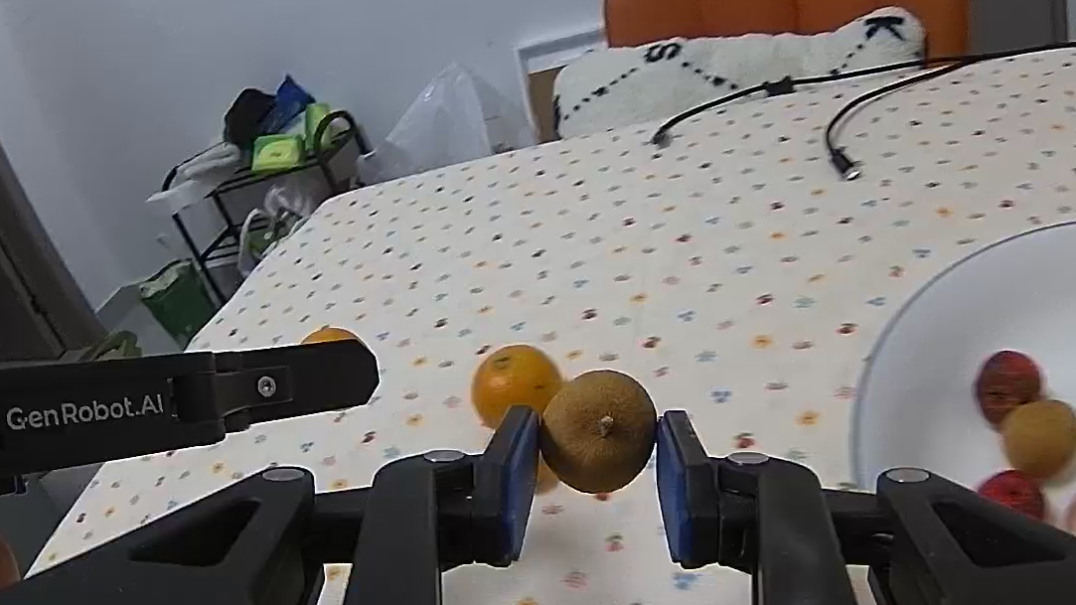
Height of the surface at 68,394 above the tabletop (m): 0.16
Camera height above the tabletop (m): 0.20
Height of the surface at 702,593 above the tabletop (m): 0.00
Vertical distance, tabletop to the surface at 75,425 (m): 0.15
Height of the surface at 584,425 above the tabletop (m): 0.11
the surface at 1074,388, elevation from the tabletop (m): 0.00
